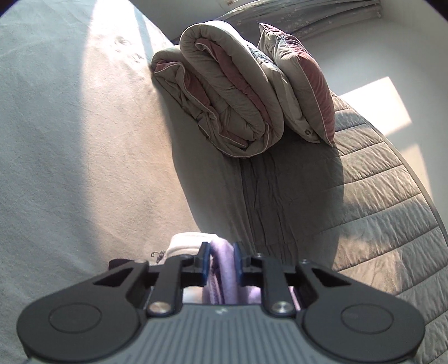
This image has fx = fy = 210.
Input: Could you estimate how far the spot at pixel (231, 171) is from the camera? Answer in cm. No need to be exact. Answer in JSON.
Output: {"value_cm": 72}
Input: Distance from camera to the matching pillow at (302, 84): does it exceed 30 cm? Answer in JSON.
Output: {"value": true}
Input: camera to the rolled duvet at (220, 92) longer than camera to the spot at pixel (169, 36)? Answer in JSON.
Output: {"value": false}
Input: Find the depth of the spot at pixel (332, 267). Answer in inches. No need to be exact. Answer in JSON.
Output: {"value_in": 20}
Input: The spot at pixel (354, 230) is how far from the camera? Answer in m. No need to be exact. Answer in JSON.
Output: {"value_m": 0.54}
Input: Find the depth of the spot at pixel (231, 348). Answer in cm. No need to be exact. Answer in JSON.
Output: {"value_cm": 4}
